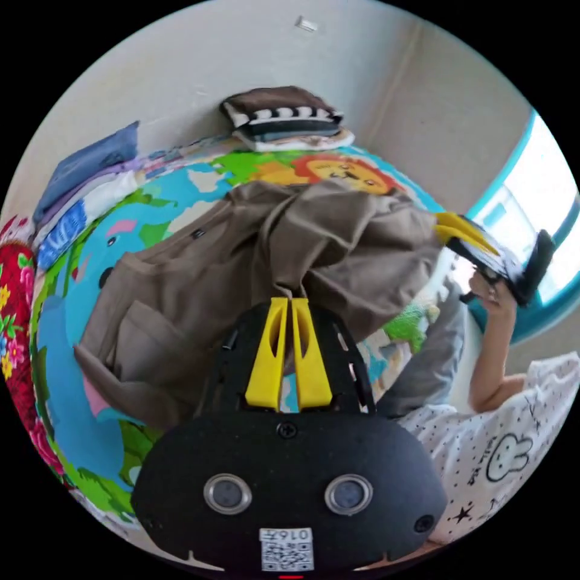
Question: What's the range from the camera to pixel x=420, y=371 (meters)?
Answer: 0.405 m.

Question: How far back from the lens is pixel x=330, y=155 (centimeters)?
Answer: 56.2 cm.

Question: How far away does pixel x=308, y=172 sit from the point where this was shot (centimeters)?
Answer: 44.8 cm.

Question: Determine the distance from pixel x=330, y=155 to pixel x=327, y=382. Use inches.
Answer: 31.8 in.

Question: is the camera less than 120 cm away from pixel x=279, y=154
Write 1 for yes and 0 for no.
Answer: 1

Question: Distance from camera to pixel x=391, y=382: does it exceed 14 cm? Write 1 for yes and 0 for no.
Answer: 1

